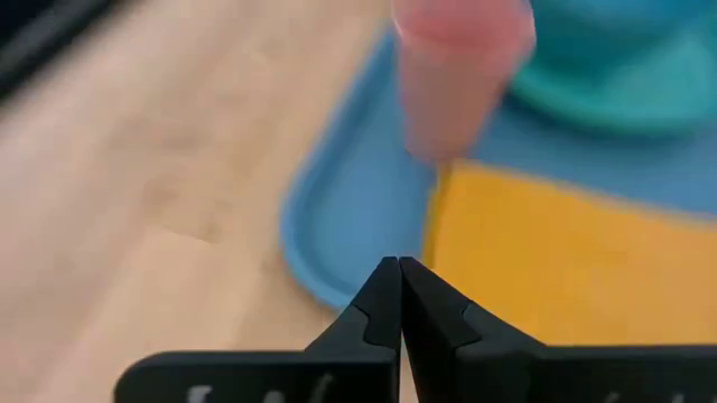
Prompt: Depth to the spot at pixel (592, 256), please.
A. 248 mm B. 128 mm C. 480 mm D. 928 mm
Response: A. 248 mm

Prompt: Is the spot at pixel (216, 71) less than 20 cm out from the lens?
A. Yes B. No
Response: B. No

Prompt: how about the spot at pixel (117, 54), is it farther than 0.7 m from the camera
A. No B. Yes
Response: A. No

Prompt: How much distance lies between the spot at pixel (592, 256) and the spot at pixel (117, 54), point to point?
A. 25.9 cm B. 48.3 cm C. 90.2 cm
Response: B. 48.3 cm

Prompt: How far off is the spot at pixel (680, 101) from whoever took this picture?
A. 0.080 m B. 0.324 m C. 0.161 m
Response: B. 0.324 m

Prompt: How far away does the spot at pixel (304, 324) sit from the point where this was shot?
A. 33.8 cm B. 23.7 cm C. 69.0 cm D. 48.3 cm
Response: B. 23.7 cm

